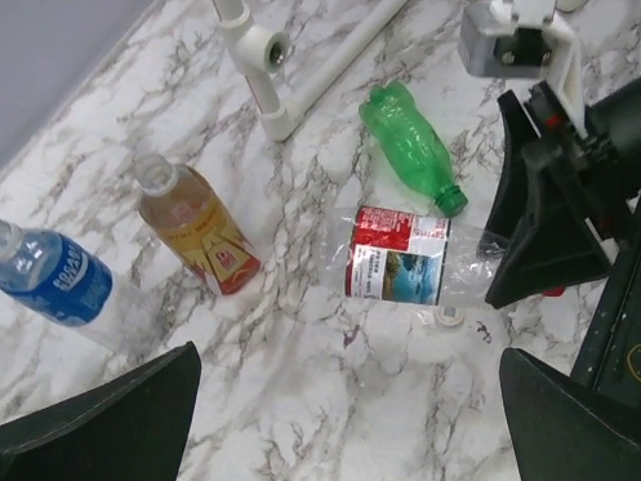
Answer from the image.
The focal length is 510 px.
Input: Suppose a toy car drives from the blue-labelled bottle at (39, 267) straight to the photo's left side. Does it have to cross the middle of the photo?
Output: no
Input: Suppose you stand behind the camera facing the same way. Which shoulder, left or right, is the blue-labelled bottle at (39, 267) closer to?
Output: left
